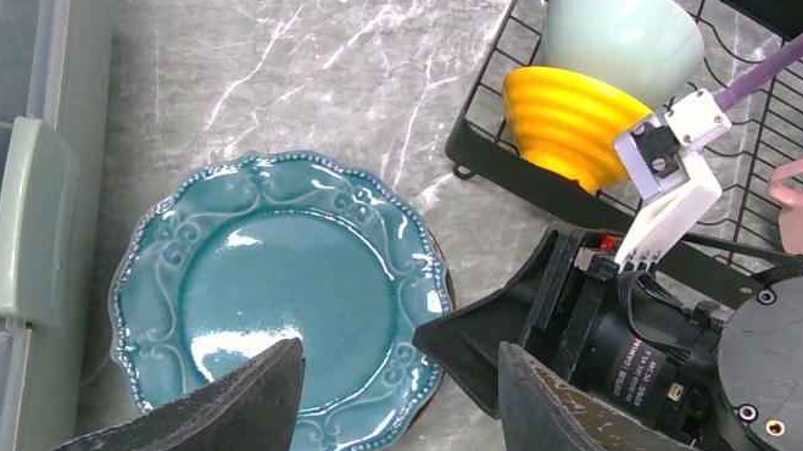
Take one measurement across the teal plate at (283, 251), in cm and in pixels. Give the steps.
True span: about 20.4 cm
Edge pixels: (133, 237), (440, 377)
Apparent span = sqrt((440 - 133)^2 + (377 - 237)^2) = 337 px
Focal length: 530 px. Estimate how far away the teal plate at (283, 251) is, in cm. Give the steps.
Depth = focal length * true span / apparent span = 530 * 20.4 / 337 = 32.1 cm
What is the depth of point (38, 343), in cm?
24.4
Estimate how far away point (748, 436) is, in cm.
15.2
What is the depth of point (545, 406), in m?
0.095
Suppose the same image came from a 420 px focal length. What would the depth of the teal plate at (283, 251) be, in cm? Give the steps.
Depth = focal length * true span / apparent span = 420 * 20.4 / 337 = 25.4 cm
